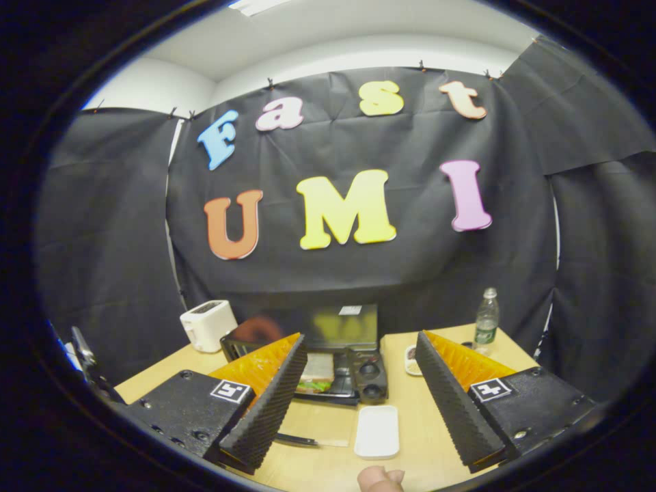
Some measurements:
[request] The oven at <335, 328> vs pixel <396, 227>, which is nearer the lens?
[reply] The oven at <335, 328> is the nearer one.
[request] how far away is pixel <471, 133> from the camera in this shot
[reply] The depth is 66.5 centimeters.
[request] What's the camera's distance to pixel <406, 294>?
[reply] Somewhere near 74.7 centimeters.
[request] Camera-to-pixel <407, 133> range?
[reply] I'd estimate 74.7 centimeters.
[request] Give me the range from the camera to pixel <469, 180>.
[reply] It's roughly 67.4 centimeters from the lens.
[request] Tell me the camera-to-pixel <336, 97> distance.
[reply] Estimated at 79.9 centimeters.
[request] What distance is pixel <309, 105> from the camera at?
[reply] 82.2 centimeters or so.
